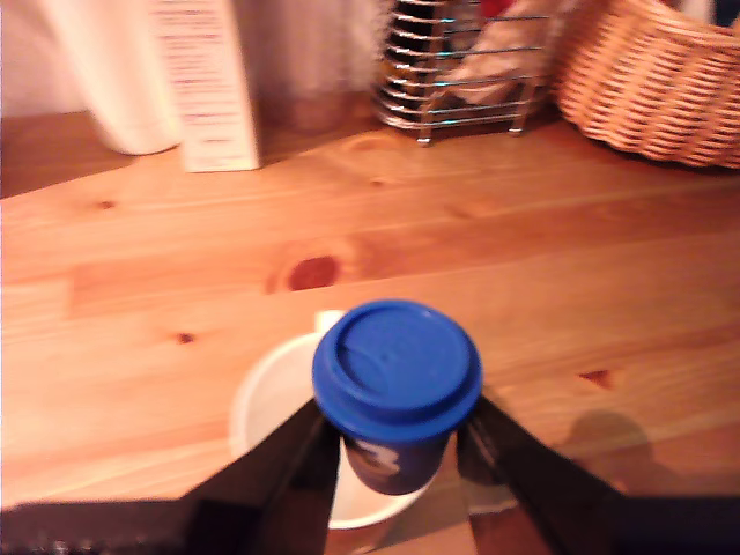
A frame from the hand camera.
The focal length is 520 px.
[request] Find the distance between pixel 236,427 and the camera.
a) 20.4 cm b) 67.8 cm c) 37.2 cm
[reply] a) 20.4 cm
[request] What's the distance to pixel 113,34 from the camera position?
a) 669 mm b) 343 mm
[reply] b) 343 mm
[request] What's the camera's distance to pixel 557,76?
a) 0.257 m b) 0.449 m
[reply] b) 0.449 m
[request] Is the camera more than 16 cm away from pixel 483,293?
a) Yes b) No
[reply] a) Yes
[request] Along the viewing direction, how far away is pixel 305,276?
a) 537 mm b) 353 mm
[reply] b) 353 mm
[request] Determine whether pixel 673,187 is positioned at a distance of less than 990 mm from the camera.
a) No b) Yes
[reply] b) Yes
